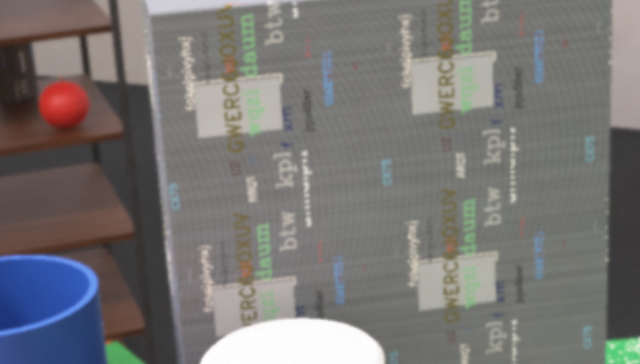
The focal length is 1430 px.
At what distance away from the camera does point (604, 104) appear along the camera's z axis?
1.707 ft

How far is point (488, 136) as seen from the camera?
516mm

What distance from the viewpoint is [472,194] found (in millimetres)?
522

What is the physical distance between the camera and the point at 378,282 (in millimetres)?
527

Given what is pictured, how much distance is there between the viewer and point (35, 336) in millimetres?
504

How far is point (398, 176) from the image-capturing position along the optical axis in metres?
0.515

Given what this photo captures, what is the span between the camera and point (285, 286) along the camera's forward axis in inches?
20.51

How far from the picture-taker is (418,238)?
52.4 cm
